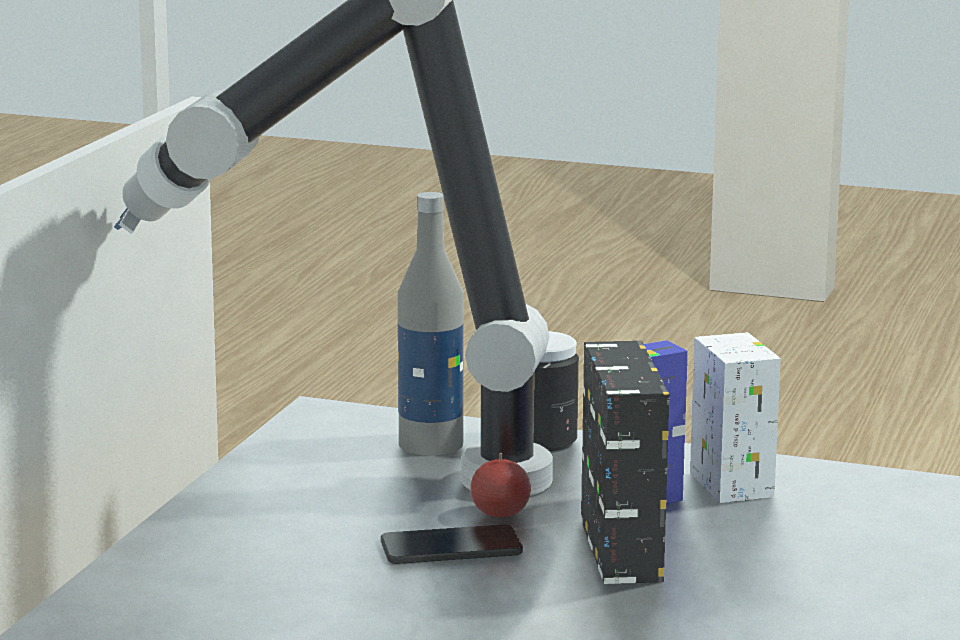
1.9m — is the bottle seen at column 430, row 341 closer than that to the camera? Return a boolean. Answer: false
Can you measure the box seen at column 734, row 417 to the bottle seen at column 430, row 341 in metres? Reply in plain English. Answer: Around 0.36m, point to point.
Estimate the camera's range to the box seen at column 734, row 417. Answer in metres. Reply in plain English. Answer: Approximately 2.60m.
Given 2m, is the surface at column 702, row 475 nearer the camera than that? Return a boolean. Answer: false
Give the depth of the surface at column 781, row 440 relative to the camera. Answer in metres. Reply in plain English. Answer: Around 5.05m.
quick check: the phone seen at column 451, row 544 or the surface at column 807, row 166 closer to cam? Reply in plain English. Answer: Looks like the phone seen at column 451, row 544.
